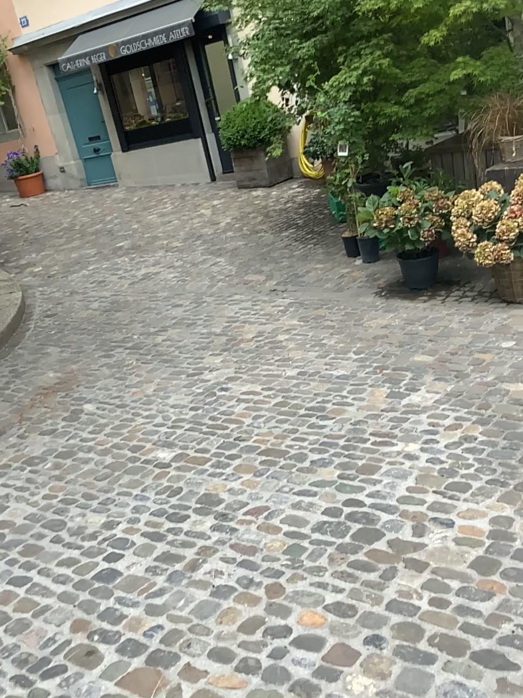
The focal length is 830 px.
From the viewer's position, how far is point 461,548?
2.68m

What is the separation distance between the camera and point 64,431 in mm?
4345

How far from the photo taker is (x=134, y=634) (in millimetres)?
2576

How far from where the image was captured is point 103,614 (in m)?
2.71

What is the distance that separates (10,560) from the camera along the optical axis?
10.4 ft

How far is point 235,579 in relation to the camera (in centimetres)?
275

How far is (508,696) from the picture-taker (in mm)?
2034

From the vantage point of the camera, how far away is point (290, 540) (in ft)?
9.55

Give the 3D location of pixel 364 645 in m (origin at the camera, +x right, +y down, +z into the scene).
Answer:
(0.29, 0.84, 2.32)

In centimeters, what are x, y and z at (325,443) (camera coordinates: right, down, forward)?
(28, 41, 362)

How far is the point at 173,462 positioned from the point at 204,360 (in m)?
1.34

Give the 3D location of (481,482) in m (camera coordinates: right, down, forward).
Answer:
(0.82, 0.50, 3.07)

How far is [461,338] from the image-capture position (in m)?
4.57
